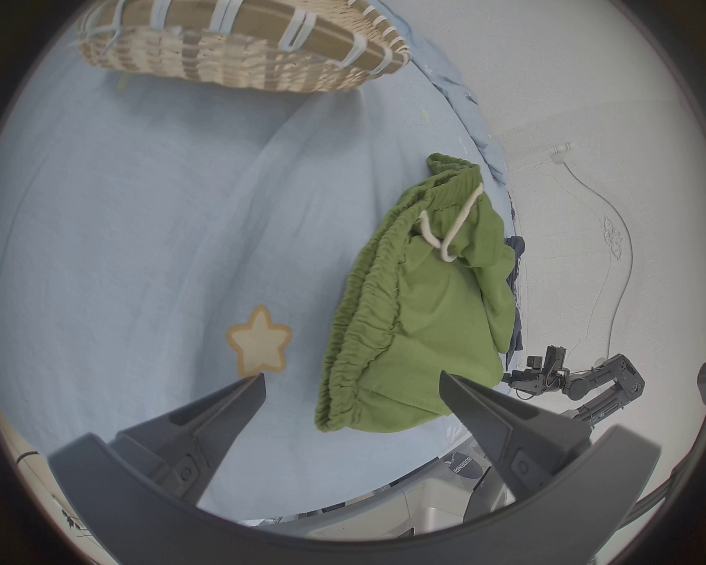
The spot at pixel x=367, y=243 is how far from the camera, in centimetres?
14.5 cm
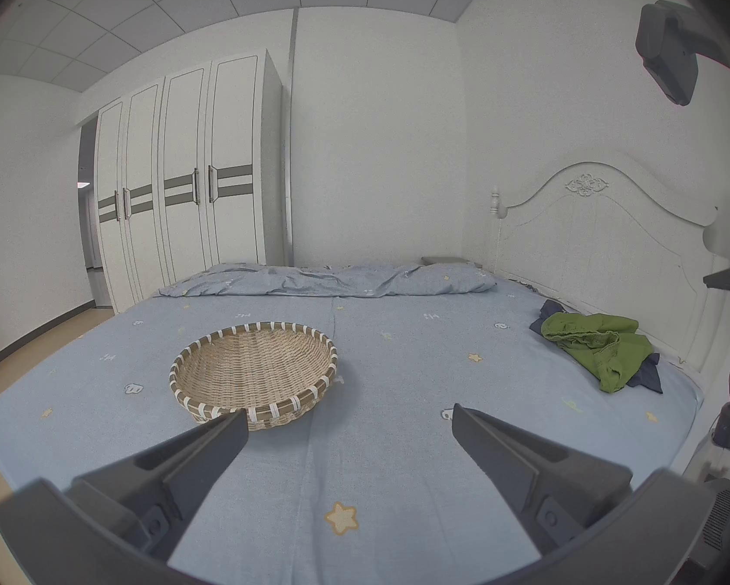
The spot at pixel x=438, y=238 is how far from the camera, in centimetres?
197.2 cm
